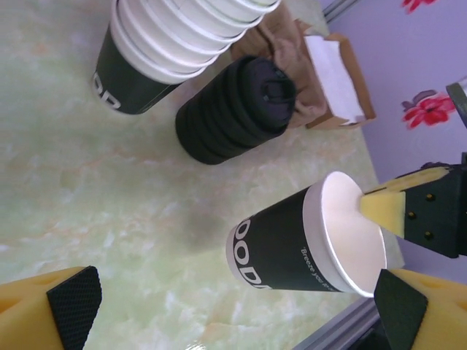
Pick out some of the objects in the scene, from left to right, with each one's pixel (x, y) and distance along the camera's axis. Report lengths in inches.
- black ribbed bottle: [250, 103]; 10.6 in
- brown cloth: [279, 38]; 18.1 in
- cardboard box: [328, 120]; 20.6 in
- white paper: [338, 89]; 24.0 in

